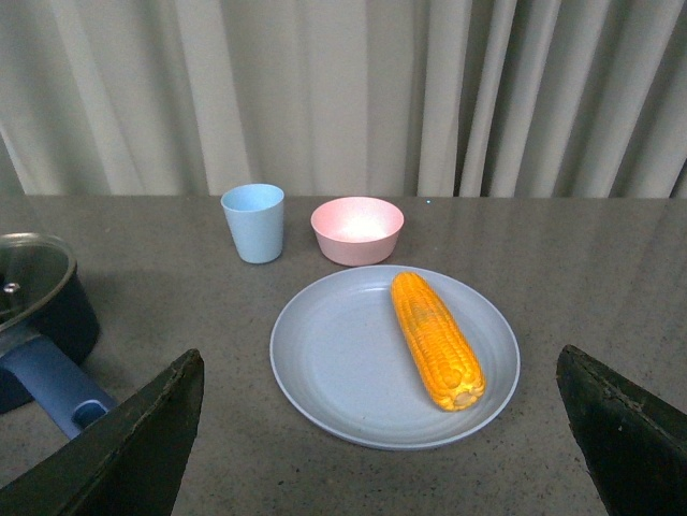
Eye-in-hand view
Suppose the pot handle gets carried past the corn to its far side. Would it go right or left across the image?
Right

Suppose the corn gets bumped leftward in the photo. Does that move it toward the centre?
Yes

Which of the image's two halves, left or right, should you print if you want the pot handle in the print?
Left

